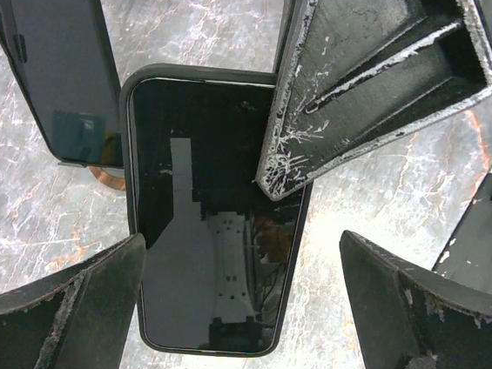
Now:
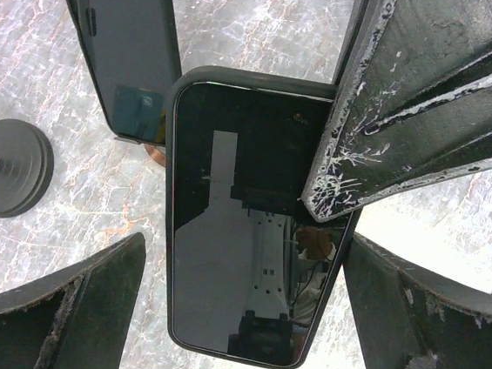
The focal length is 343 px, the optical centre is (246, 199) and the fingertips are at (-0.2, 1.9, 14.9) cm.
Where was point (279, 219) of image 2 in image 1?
[237, 225]
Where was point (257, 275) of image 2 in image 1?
[220, 283]
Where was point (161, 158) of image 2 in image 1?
[109, 180]
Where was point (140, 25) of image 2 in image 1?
[74, 49]
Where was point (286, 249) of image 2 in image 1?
[248, 254]
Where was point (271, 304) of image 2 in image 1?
[237, 309]
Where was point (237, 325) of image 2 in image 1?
[206, 333]
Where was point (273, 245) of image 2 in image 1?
[234, 252]
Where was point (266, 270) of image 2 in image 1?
[229, 277]
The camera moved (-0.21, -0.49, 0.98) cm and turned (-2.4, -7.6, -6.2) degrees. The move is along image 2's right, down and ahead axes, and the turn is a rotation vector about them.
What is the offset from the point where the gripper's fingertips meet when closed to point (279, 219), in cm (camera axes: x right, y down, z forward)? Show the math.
Match in image 1: (237, 225)
Lens distortion: small
Without the rotation = (237, 225) rotated by (2.4, 7.6, 6.2) degrees = (281, 212)
Disparity in y = 212 - 219 = -7 px, too small to triangulate
Depth: about 13.3 cm
Right of the camera = (x - centre x) * depth / focal length = (279 - 246) * 13.3 / 343 = 1.3 cm
Down from the camera = (y - centre y) * depth / focal length = (219 - 199) * 13.3 / 343 = 0.8 cm
Offset = (right, down, depth) - fingertips = (1.3, 0.8, 13.3) - (-0.2, 1.9, 14.9) = (1.5, -1.1, -1.6) cm
If I closed now, would that point be between the fingertips? no
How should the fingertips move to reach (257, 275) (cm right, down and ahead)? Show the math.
Match in image 1: (220, 283)
Lens distortion: small
Without the rotation = (220, 283) rotated by (2.4, 7.6, 6.2) degrees = (257, 267)
Disparity in y = 267 - 275 = -8 px, too small to triangulate
Depth: about 14.9 cm
Right of the camera = (x - centre x) * depth / focal length = (257 - 246) * 14.9 / 343 = 0.5 cm
Down from the camera = (y - centre y) * depth / focal length = (275 - 199) * 14.9 / 343 = 3.3 cm
Offset = (right, down, depth) - fingertips = (0.5, 3.3, 14.9) - (-0.2, 1.9, 14.9) = (0.7, 1.4, 0.0) cm
If I closed now, would that point be between the fingertips? yes
